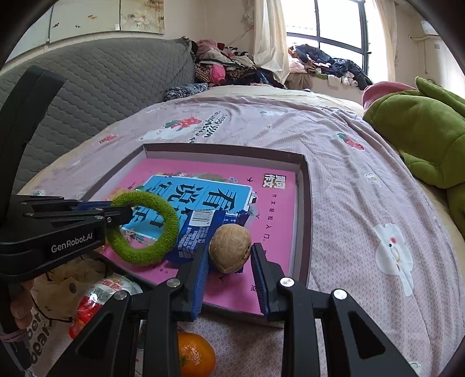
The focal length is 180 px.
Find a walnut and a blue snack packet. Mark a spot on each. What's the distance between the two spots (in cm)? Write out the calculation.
Walnut: pixel (230, 247), depth ≈ 10.6 cm
Blue snack packet: pixel (197, 232), depth ≈ 15.4 cm
Difference in the image plane ≈ 2.9 cm
Depth difference = 15.4 - 10.6 = 4.8 cm
Distance = sqrt(difference in the image plane^2 + depth difference^2) = sqrt(2.9^2 + 4.8^2) = 5.6 cm
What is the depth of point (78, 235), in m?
0.079
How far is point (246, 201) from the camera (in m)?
0.216
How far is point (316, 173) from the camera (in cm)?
25.7
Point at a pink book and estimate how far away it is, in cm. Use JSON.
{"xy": [278, 203], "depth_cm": 20.9}
